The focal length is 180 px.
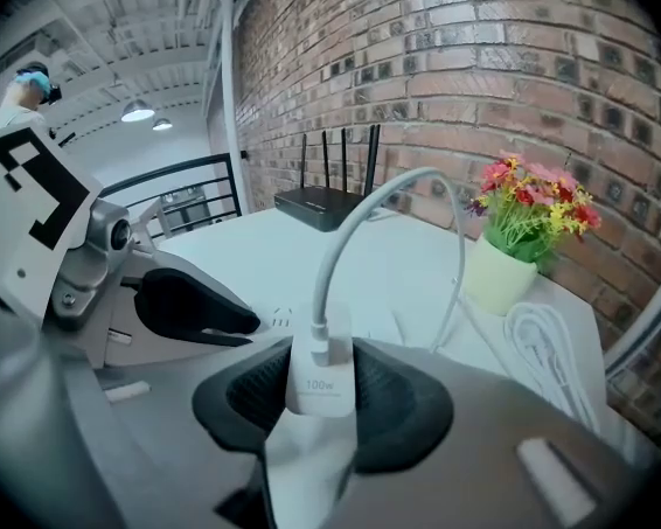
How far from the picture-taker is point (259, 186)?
52.91 inches

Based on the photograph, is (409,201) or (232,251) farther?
(409,201)

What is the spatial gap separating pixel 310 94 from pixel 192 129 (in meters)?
5.034

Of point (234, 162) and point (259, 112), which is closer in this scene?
point (259, 112)

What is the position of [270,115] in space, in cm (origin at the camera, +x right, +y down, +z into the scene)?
(-35.3, -87.2, 79.8)

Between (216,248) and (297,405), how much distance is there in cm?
34.2

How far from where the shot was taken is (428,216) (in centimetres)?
40.3

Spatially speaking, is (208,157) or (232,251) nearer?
(232,251)

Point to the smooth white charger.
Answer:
(319, 377)

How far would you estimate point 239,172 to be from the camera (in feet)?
4.171

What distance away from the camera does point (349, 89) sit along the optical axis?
39.2 cm

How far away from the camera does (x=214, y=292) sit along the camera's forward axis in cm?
12.0

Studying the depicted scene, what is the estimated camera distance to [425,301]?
21.0 cm

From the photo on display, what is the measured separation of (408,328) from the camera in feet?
0.591

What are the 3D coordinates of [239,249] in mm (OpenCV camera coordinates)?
(-177, -28, 320)

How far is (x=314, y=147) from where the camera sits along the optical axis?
0.632 metres

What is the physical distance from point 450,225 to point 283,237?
385 mm

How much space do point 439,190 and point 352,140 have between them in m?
0.319
